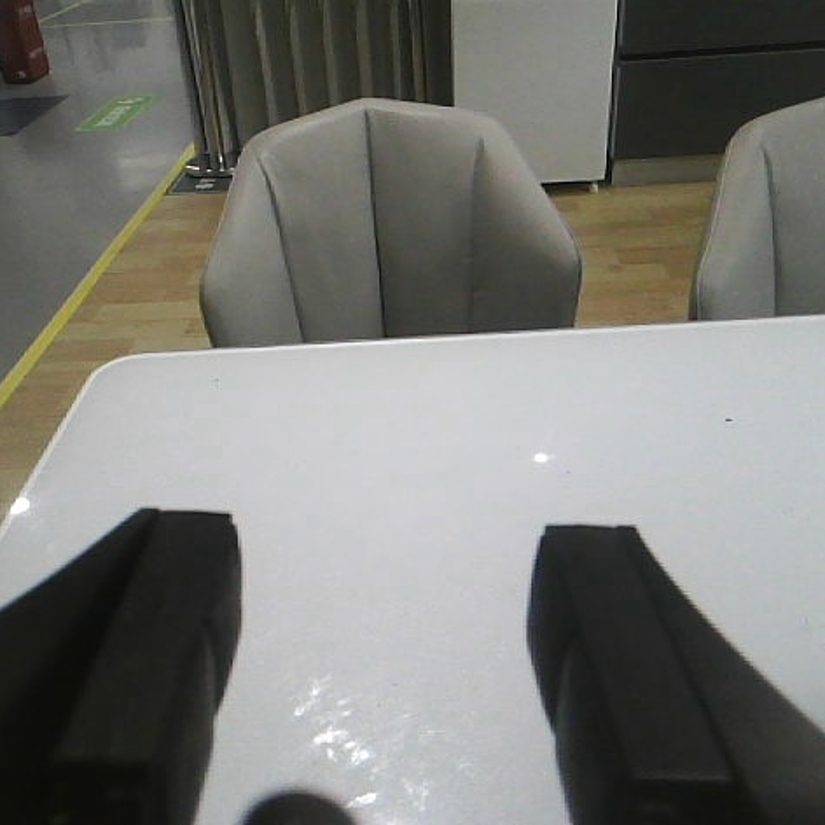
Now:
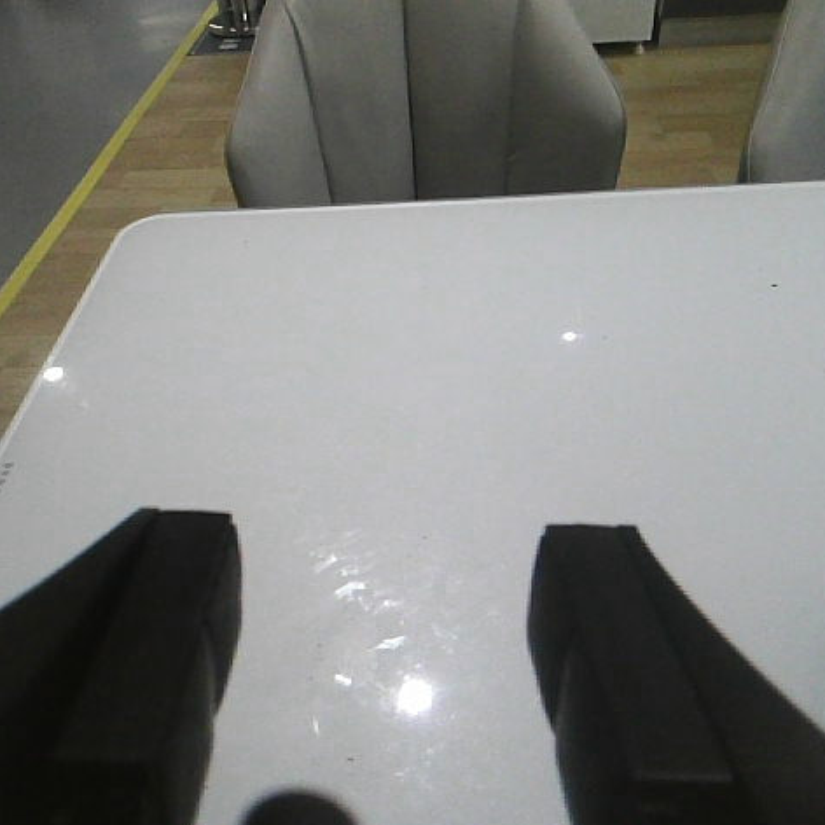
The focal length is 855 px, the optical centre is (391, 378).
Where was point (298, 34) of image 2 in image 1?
[269, 183]
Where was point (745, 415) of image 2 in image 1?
[708, 549]
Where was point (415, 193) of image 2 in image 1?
[383, 331]
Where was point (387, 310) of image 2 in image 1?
[356, 447]
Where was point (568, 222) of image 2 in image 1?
[530, 359]
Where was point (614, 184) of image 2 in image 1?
[572, 320]
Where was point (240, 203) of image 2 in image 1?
[213, 341]
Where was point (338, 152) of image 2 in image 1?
[308, 292]
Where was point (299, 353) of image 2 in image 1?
[269, 492]
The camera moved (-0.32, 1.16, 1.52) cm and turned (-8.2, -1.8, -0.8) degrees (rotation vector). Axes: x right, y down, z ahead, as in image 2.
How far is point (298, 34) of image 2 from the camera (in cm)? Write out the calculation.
In image 1: (269, 183)
Lens distortion: small
Without the rotation = (269, 183) rotated by (8.2, 1.8, 0.8) degrees = (295, 48)
Shift in y = 48 − 34 = 14 px
Pixels from centre = 48 − 378 = -330 px
Depth = (focal length × move down − pixels from centre × move ahead) / shift = (855 × 1.16 − (-330) × 1.52) / 14 = (991.8 − (-501.6)) / 14 = 1493.4 / 14 = 106.7 cm
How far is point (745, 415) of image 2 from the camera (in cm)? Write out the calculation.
In image 1: (708, 549)
Lens distortion: small
Without the rotation = (708, 549) rotated by (8.2, 1.8, 0.8) degrees = (731, 430)
Shift in y = 430 − 415 = 15 px
Pixels from centre = 430 − 378 = 52 px
Depth = (focal length × move down − pixels from centre × move ahead) / shift = (855 × 1.16 − 52 × 1.52) / 15 = (991.8 − 79.04) / 15 = 912.76 / 15 = 60.9 cm
